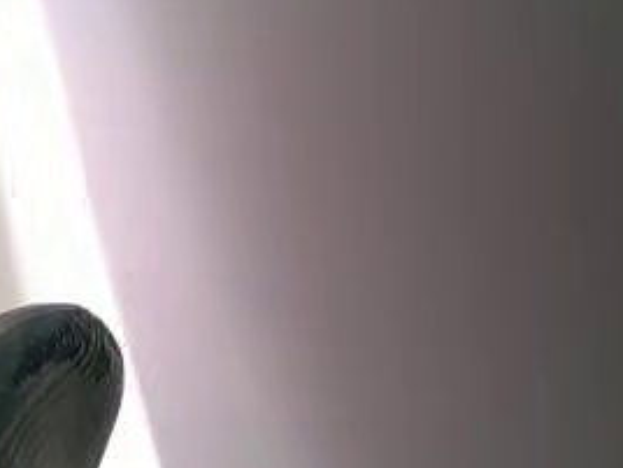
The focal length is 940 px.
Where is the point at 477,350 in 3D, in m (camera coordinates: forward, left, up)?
(0.060, -0.011, -0.007)

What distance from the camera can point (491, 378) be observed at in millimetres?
60

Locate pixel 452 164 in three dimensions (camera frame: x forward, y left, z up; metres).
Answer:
(0.055, -0.008, 0.004)

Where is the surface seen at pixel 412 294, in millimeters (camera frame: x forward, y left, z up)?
(61, -7, -4)

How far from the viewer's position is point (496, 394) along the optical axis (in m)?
0.061

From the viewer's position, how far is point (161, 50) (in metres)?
0.101

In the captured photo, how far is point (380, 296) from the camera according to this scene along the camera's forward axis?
0.063 m

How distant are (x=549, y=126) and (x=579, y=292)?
0.034 ft

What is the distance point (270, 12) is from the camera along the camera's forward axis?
2.62 inches

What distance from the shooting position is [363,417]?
7.0 centimetres

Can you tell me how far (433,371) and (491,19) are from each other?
0.025 metres

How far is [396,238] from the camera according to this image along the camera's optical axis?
5.9cm

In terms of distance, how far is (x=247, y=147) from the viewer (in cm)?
7.2

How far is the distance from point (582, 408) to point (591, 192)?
0.045 ft

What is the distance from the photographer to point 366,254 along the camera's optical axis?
2.42 inches
